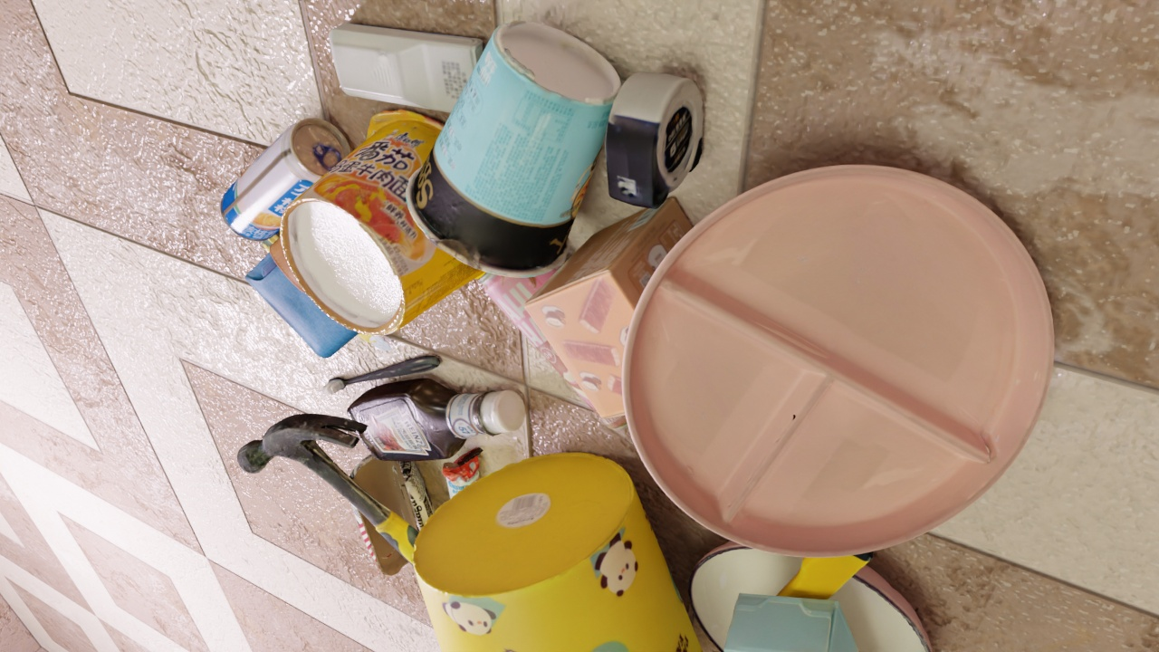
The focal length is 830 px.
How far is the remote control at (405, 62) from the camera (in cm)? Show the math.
Opposite edges: (329, 35), (481, 52)
Actual span parallel to the image plane: about 10.2 cm
Span in the image = sqrt((481 - 329)^2 + (52 - 35)^2) = 153 px
Distance from the camera = focal length * actual span / span in the image = 830 * 10.2 / 153 = 55.3 cm
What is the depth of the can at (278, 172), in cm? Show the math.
Opposite edges: (331, 123), (234, 231)
Actual span parallel to the image plane: about 11.6 cm
Span in the image = sqrt((331 - 234)^2 + (231 - 123)^2) = 145 px
Distance from the camera = focal length * actual span / span in the image = 830 * 11.6 / 145 = 66.4 cm
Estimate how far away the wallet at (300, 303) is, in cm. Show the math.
Opposite edges: (260, 260), (339, 349)
Actual span parallel to the image plane: about 10.2 cm
Span in the image = sqrt((339 - 260)^2 + (349 - 260)^2) = 119 px
Distance from the camera = focal length * actual span / span in the image = 830 * 10.2 / 119 = 71.1 cm
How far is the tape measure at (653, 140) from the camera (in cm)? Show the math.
Opposite edges: (653, 73), (653, 208)
Actual span parallel to the image plane: about 7.5 cm
Span in the image = 208 - 73 = 135 px
Distance from the camera = focal length * actual span / span in the image = 830 * 7.5 / 135 = 46.1 cm
